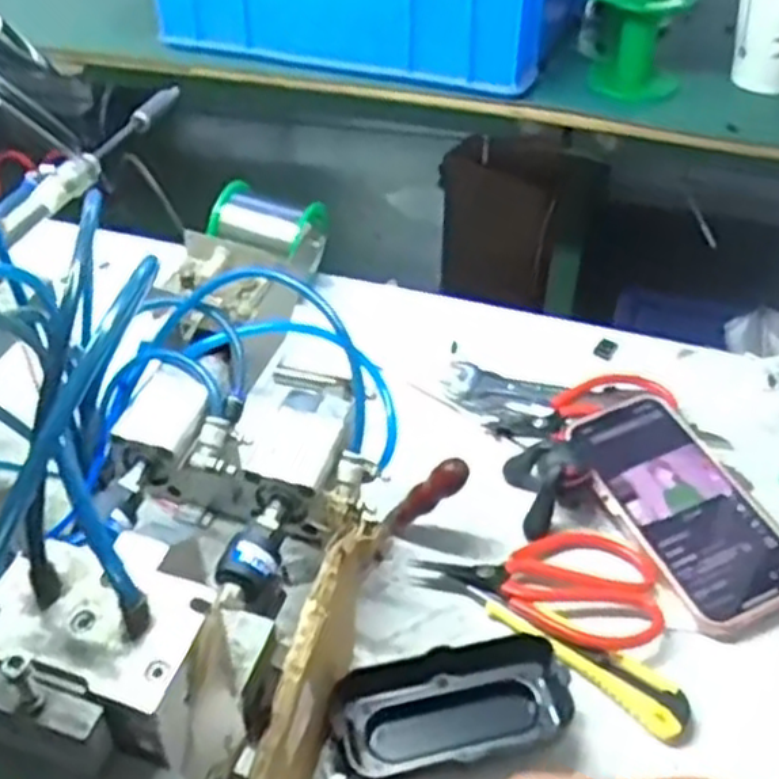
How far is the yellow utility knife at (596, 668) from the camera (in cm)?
45.6
